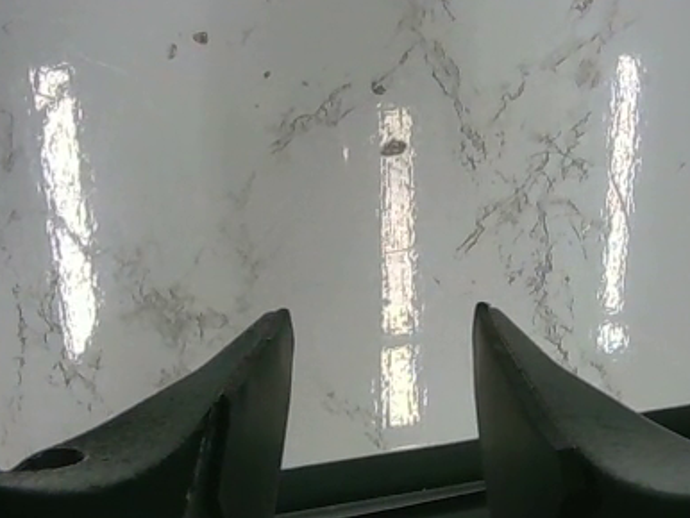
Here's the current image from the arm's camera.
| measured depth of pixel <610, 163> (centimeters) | 31.1 |
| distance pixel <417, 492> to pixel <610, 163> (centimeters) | 17.8 |
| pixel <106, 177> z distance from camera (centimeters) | 26.6 |
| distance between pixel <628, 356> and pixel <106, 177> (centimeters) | 25.3 |
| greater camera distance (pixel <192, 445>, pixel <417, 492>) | pixel <417, 492> |
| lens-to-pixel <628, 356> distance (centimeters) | 33.9 |
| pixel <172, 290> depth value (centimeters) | 28.2 |
